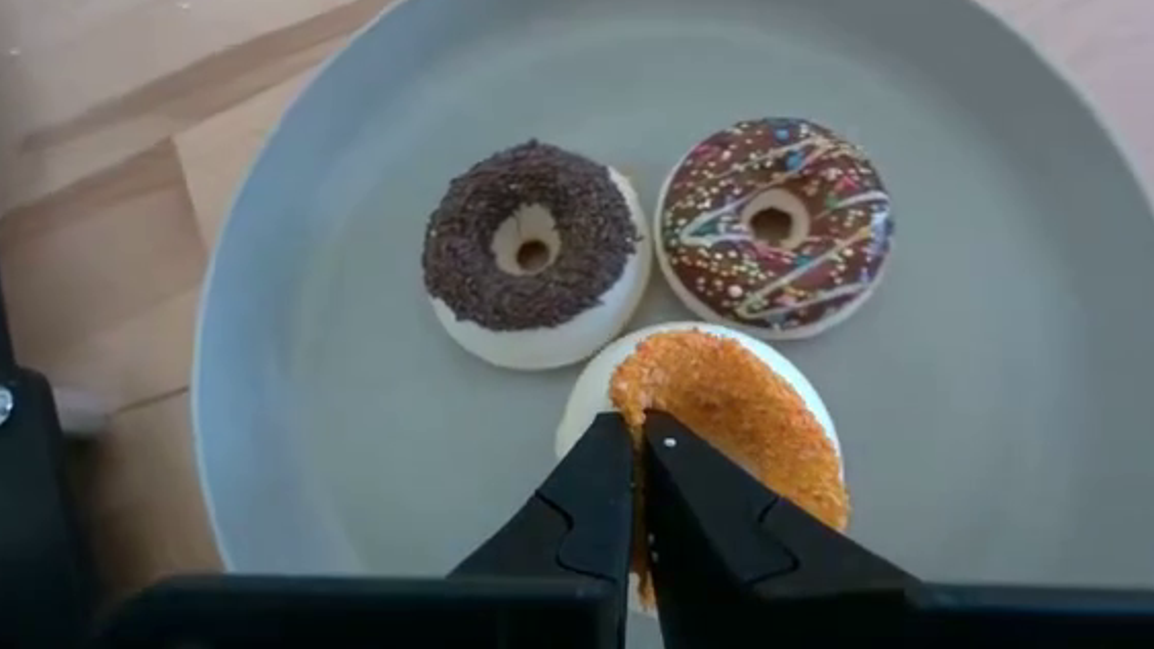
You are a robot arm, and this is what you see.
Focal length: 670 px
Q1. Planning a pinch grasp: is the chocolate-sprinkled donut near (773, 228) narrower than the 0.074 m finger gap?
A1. yes

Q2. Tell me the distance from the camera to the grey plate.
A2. 0.139 m

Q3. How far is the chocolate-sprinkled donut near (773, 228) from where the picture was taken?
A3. 0.142 m

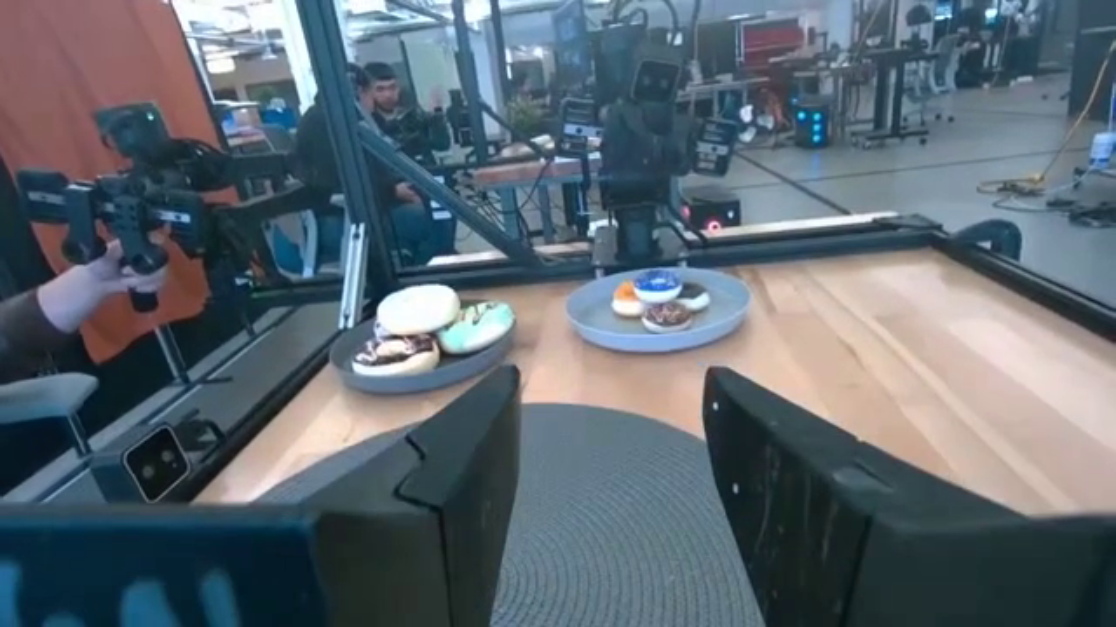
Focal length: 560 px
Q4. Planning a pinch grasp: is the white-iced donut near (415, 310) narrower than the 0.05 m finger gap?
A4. no

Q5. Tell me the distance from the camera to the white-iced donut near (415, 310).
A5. 0.567 m

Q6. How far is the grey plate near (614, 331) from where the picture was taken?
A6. 0.574 m

